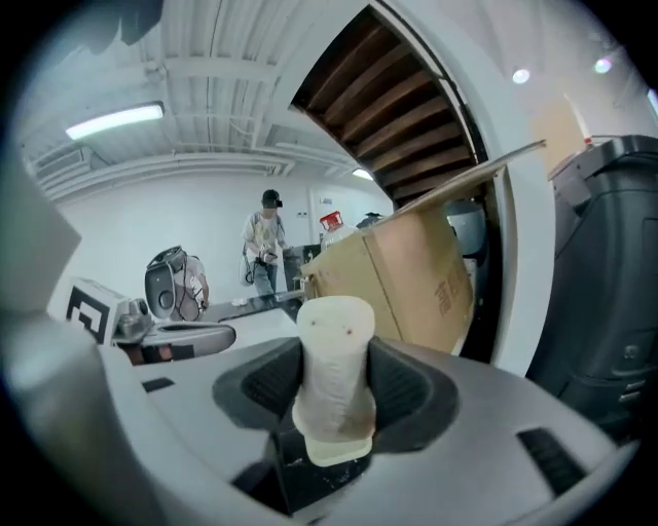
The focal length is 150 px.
Input: Next, the distance between pixel <234, 231> and pixel <268, 153>. [meters]
Output: It comes to 1.35 m.
Input: Check: pixel <334, 270> nearer than 0.6 m to camera? Answer yes or no.
Output: Yes.
Input: Which is nearer to us in this shot, pixel <234, 231> or pixel <331, 164>?
Output: Should be pixel <234, 231>.
